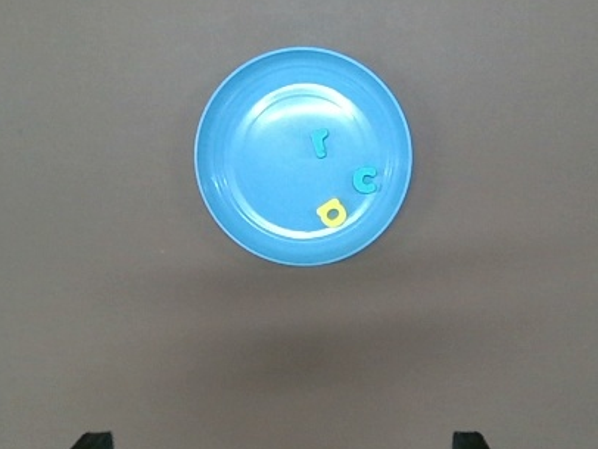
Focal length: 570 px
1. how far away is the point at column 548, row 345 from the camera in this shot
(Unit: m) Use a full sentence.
The point at column 548, row 345 has a depth from the camera of 0.560 meters.
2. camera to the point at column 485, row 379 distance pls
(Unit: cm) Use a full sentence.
In this image, the depth of the point at column 485, row 379 is roughly 56.8 centimeters.
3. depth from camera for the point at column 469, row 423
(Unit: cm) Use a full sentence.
The camera is separated from the point at column 469, row 423 by 57.7 centimeters.
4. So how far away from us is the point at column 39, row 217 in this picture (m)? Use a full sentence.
Along the camera's viewing axis, the point at column 39, row 217 is 0.565 meters out.
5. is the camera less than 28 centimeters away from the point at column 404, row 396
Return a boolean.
false
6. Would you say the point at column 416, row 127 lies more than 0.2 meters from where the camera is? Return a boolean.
true
